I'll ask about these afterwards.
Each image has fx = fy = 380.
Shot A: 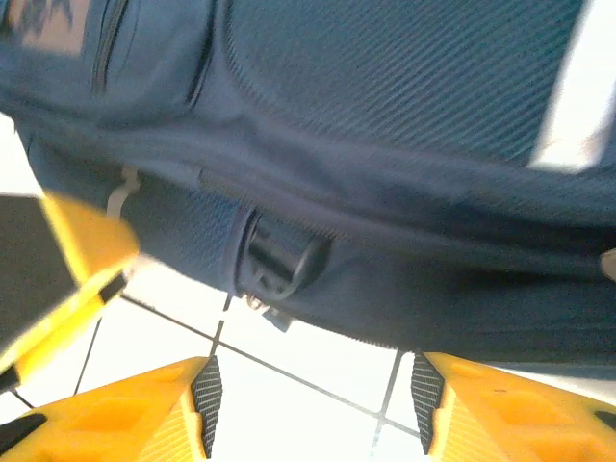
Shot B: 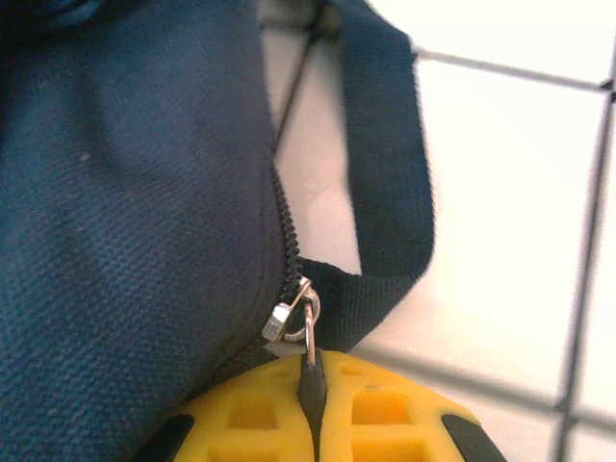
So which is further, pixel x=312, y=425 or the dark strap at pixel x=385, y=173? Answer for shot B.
the dark strap at pixel x=385, y=173

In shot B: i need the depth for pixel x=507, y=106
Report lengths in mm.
121 millimeters

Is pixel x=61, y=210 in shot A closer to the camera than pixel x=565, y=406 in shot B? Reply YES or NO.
NO

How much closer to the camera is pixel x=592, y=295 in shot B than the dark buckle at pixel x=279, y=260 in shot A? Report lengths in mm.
40 millimeters

